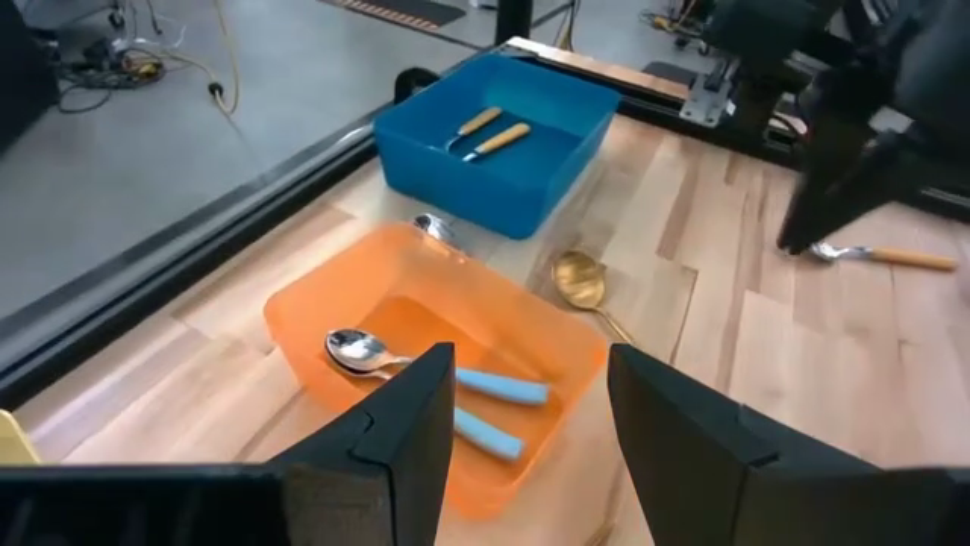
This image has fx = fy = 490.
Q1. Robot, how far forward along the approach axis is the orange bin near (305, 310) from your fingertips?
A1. 206 mm

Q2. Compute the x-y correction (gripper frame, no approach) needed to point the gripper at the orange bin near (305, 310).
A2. 135 mm left / 78 mm down

